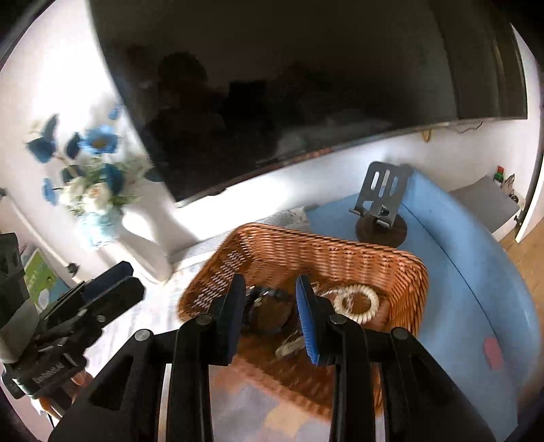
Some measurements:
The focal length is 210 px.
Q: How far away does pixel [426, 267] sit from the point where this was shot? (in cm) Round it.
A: I'd estimate 24 cm.
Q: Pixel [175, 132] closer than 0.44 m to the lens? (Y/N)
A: Y
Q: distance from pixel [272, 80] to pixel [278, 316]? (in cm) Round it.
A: Around 28 cm.
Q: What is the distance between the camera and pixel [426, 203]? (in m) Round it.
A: It's about 0.27 m away.
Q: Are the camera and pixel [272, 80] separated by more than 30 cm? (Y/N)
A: N
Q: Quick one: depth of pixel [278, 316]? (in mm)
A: It's roughly 250 mm from the lens.
